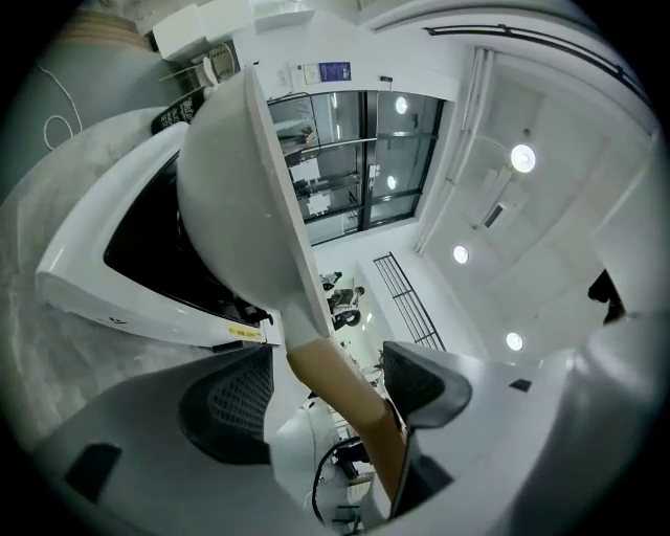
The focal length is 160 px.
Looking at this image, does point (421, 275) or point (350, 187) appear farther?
point (421, 275)

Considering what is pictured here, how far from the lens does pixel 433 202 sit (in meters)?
3.669

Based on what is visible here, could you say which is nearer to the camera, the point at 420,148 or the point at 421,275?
the point at 420,148

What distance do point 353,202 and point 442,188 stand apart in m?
2.370

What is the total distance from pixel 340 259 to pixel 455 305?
409.9cm

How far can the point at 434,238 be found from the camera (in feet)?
14.648

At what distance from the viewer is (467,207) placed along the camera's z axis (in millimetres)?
3065

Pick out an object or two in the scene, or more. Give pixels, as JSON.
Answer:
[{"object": "handle", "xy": [341, 398]}]

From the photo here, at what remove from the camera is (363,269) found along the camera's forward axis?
17.170ft

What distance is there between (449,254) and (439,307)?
5.556 feet

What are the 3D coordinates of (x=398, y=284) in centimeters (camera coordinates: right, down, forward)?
(217.9, 52.0, 490.9)

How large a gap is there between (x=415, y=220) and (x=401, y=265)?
1.613 metres

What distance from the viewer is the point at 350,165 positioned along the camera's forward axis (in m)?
2.727

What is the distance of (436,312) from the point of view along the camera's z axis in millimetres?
4355

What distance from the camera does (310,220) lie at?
11.725 feet

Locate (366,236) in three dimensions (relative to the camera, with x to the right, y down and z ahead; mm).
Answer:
(986, -901, 4288)

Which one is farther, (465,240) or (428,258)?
(428,258)

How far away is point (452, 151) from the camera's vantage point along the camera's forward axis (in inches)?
96.69
